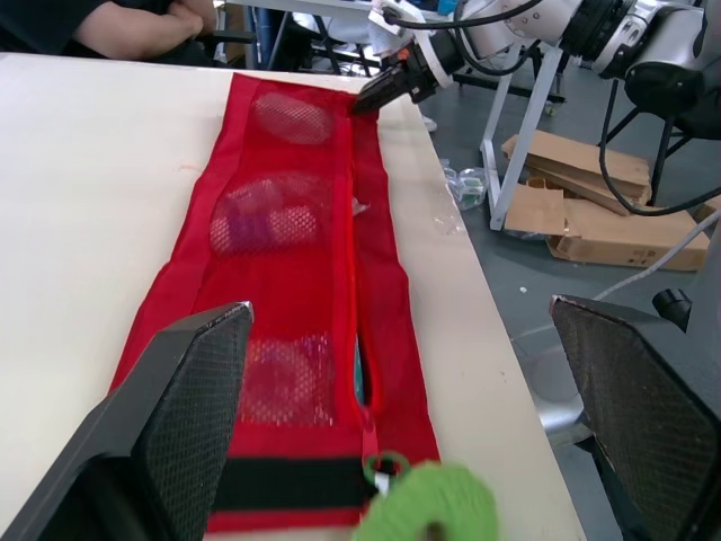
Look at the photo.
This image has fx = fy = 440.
I need to know which is nearer the camera, pixel (398, 253) or pixel (454, 346). -> Pixel (454, 346)
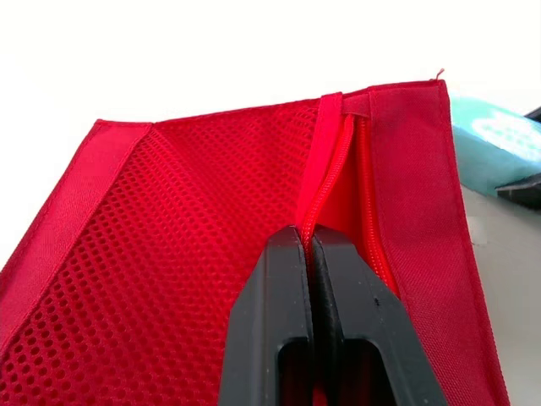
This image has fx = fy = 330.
I need to know which is nearer the camera, pixel (124, 376) or pixel (317, 104). -> Pixel (124, 376)
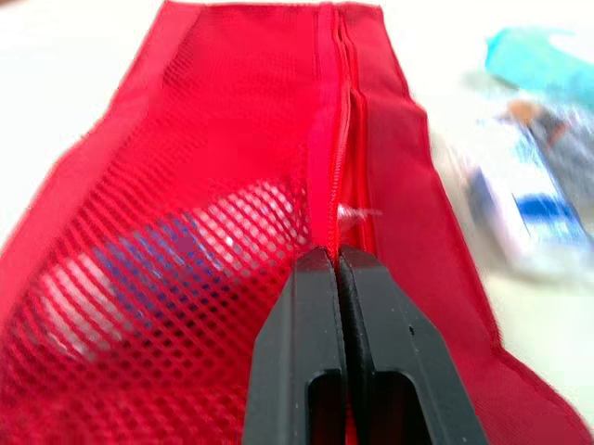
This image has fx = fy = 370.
I need to know which is nearer the camera, pixel (409, 197) or pixel (264, 112). -> Pixel (409, 197)
